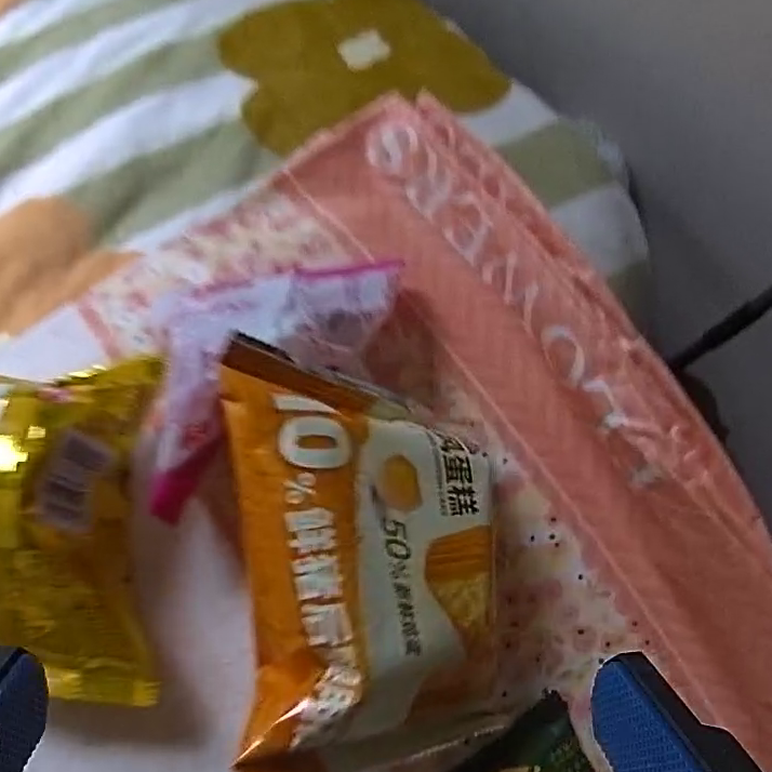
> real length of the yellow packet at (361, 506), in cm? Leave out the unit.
10.4
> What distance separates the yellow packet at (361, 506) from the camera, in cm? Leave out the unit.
16.5
